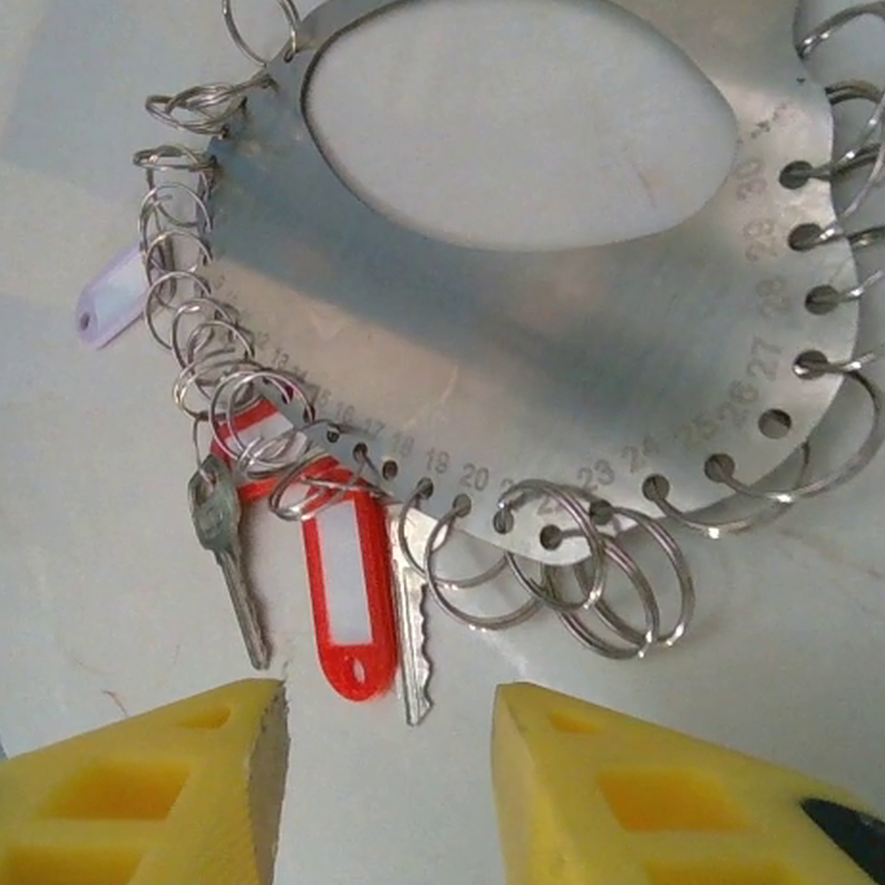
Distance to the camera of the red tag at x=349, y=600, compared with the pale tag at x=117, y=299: closer.
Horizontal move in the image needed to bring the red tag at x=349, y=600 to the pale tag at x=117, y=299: left.
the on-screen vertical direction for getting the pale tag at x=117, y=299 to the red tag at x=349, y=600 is down
